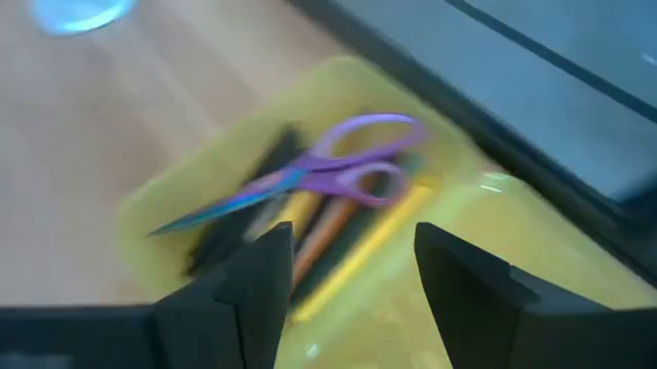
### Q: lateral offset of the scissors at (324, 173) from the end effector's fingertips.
0.012m to the left

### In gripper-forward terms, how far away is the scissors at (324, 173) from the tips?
0.139m

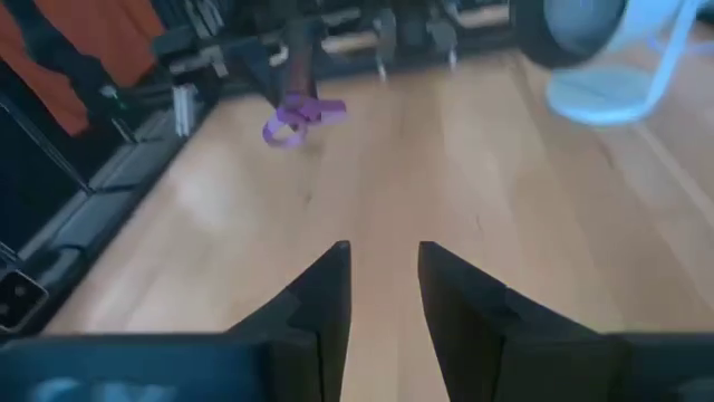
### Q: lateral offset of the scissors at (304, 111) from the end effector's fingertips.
0.053m to the left

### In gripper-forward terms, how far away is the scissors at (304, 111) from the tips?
0.204m

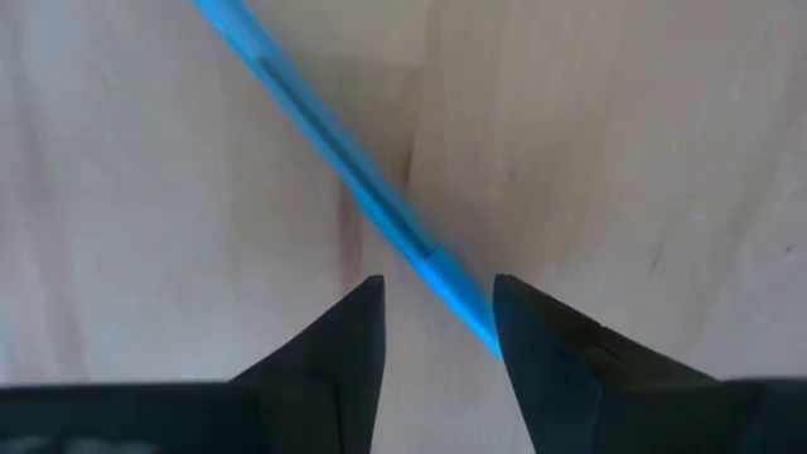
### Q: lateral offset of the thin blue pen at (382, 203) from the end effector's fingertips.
0.015m to the left

